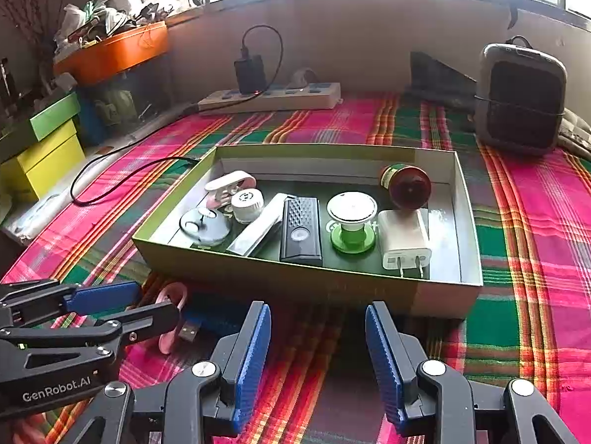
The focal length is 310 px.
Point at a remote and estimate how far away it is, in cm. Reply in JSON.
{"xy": [301, 211], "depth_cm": 22.1}
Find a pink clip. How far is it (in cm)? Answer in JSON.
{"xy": [175, 291], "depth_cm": 18.5}
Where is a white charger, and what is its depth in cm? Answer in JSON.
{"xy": [401, 228], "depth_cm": 20.0}
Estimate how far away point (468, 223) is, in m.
0.187
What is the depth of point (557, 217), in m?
0.222
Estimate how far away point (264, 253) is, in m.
0.224
